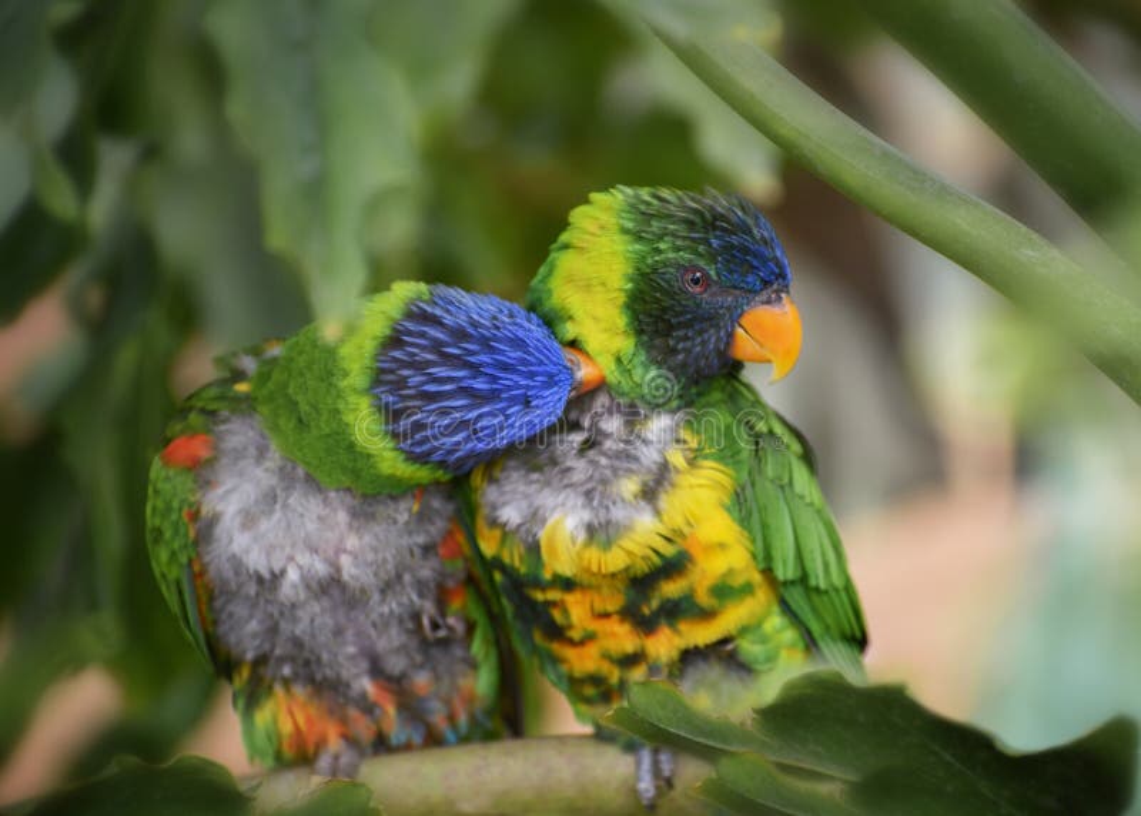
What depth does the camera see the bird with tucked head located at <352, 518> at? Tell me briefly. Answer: It's about 52.7 cm away.
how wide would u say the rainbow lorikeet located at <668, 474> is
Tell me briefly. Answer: About 9.5 cm.
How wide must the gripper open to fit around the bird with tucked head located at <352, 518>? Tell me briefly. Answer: Around 9.8 cm, I'd say.
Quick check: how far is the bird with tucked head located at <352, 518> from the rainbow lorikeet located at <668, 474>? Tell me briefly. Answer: 8.9 cm or so.
